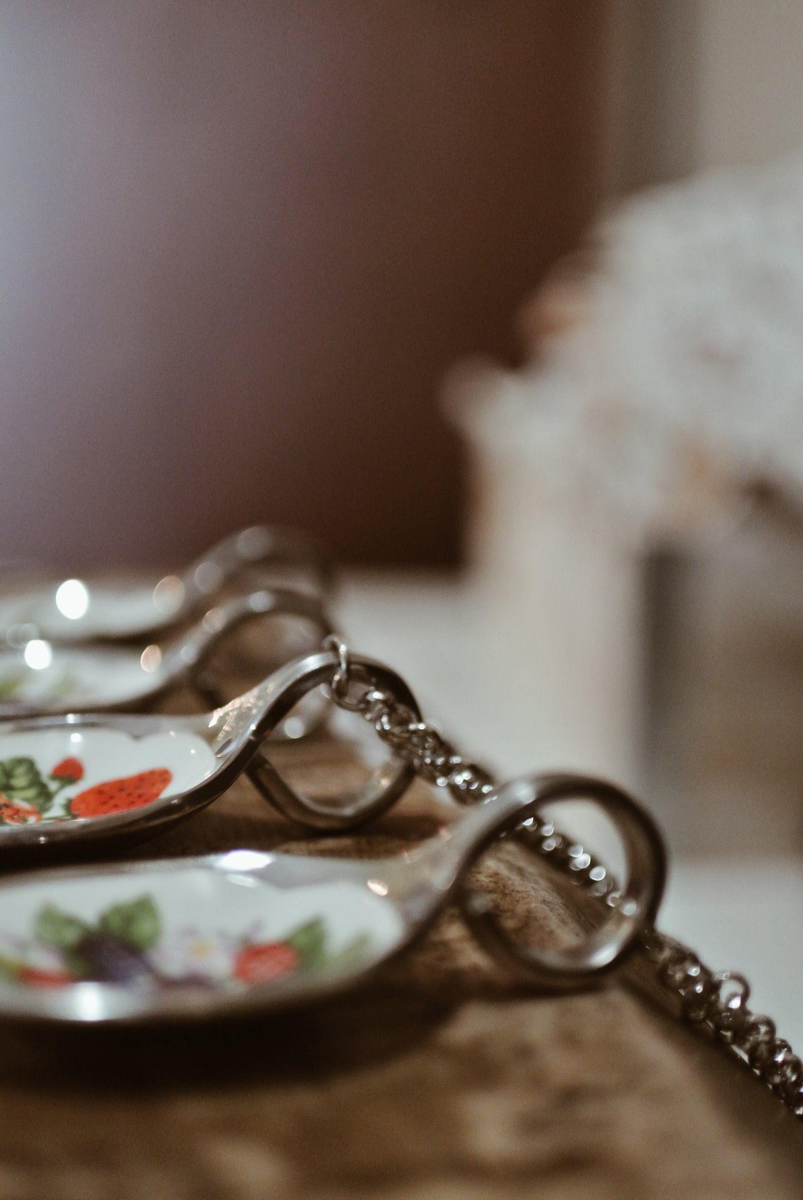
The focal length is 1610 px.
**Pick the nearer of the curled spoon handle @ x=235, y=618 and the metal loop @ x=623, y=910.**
metal loop

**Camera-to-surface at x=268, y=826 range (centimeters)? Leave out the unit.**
18.9

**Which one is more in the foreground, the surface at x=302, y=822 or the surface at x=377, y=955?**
surface at x=377, y=955

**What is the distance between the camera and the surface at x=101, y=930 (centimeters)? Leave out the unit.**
15.6

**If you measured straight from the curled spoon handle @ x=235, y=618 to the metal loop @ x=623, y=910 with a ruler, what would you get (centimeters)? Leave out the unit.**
9.0

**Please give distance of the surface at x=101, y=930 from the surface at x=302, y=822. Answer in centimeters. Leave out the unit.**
3.6

